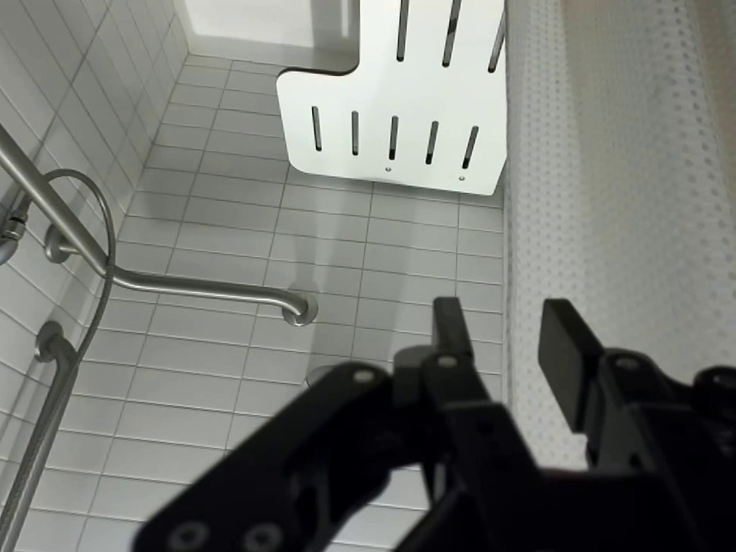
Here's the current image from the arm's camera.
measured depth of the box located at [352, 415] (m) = No box in this image
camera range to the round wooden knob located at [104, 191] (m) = Not visible
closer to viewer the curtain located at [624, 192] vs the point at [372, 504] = curtain located at [624, 192]
